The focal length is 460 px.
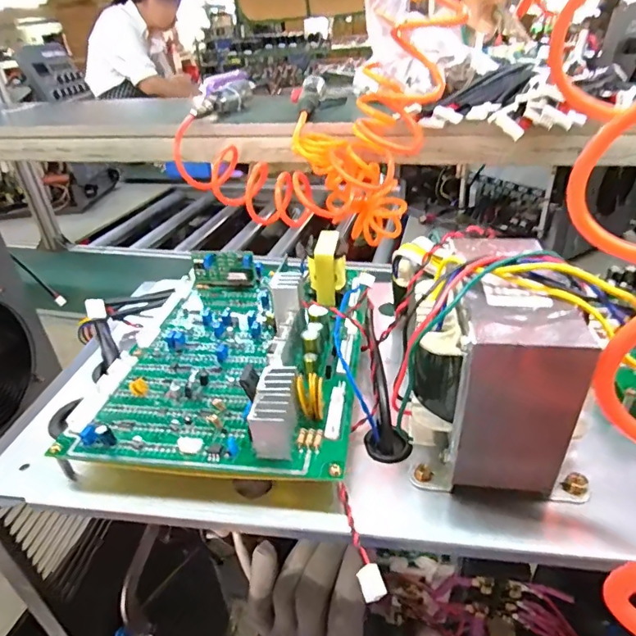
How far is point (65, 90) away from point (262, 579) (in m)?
1.694

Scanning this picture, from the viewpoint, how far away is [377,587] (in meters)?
0.219

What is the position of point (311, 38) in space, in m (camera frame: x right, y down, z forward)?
(-0.034, -1.551, 2.543)

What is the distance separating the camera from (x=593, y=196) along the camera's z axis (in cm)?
102.5

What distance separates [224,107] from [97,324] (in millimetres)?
518

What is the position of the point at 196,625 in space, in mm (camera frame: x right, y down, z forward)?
(-120, 303, 452)

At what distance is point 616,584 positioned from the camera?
0.557 ft

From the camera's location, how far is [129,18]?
6.207 feet

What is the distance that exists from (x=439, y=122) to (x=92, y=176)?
1451 millimetres

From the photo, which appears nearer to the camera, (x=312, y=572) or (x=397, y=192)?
(x=312, y=572)

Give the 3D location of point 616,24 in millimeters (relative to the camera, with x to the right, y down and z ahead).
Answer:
(532, -522, 817)

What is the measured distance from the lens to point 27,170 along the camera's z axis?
1266 millimetres

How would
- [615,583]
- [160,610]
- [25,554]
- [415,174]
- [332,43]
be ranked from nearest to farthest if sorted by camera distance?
[615,583], [25,554], [160,610], [415,174], [332,43]

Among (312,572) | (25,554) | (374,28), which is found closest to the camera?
(312,572)

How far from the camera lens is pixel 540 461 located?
9.32 inches

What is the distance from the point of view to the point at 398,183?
1.416m

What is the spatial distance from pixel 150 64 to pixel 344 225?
1734mm

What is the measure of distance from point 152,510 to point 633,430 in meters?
0.248

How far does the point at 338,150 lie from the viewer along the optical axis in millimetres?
616

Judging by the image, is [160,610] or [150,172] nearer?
[160,610]

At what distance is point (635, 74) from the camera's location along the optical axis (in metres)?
0.903

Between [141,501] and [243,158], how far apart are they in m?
0.589

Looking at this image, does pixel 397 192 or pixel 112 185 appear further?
pixel 112 185
